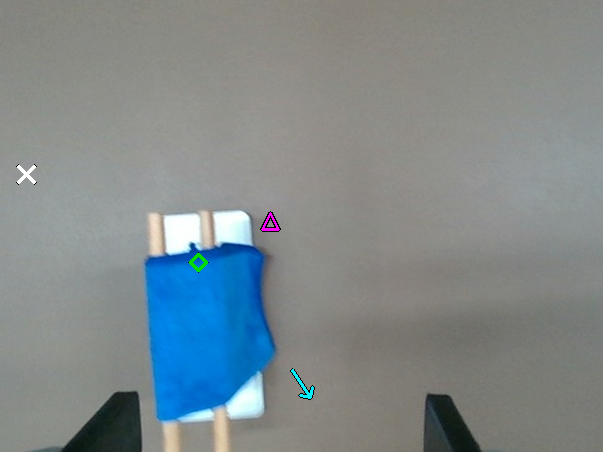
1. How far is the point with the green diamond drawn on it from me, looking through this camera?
0.450 m
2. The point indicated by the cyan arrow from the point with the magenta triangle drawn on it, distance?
0.215 m
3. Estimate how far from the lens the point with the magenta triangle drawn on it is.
0.573 m
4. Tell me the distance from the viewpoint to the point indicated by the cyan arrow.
0.567 m
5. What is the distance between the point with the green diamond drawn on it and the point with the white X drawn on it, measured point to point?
0.279 m
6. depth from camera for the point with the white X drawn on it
0.577 m
